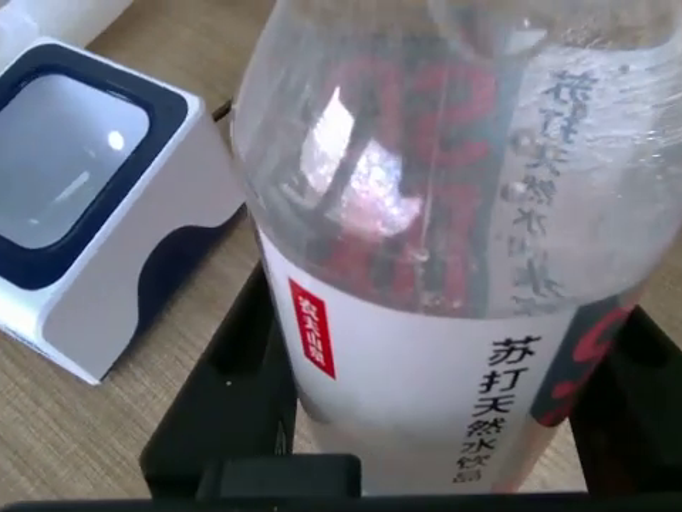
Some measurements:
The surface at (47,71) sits 202 millimetres from the camera.
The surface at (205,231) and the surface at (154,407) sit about 78 millimetres from each other.
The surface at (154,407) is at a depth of 198 millimetres.
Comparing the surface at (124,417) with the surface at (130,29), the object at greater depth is the surface at (130,29).
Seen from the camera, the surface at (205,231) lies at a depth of 218 millimetres.
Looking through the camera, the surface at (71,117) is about 191 millimetres away.
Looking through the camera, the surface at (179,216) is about 199 millimetres away.
